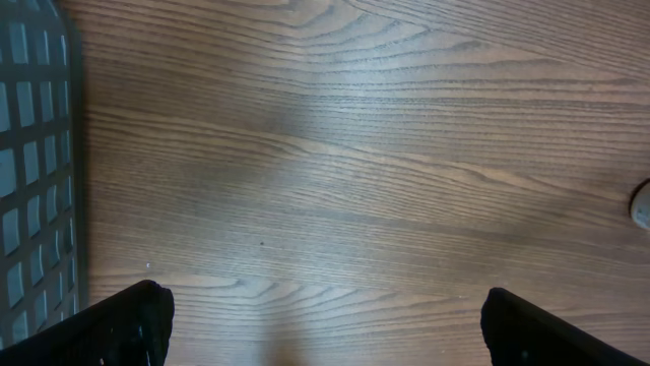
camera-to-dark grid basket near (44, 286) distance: 23.5 cm
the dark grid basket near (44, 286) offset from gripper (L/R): left: 20.2 cm
